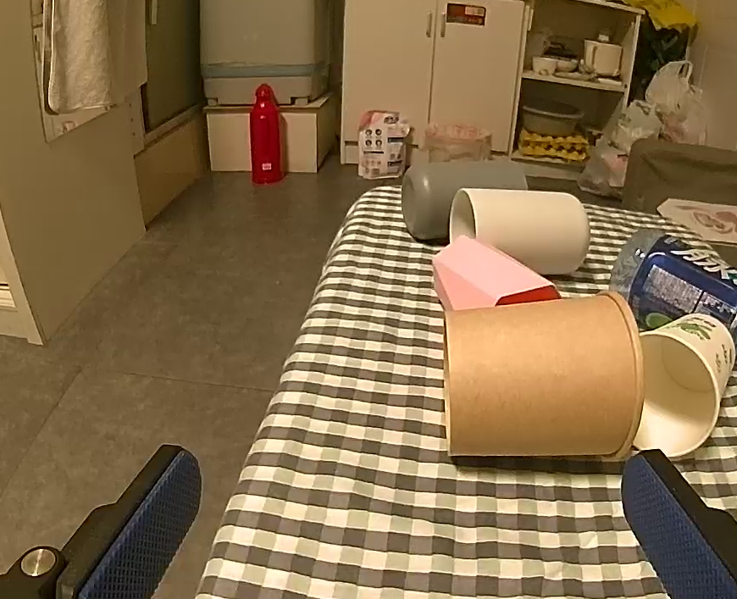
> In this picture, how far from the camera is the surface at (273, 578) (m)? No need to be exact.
0.20 meters.
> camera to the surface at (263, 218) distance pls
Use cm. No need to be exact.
170 centimeters.
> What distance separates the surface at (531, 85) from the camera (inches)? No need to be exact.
79 inches.
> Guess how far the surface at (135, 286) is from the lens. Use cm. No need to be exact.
133 centimeters.
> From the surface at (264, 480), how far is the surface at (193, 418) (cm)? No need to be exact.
78 centimeters.
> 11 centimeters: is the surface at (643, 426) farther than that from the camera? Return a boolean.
True
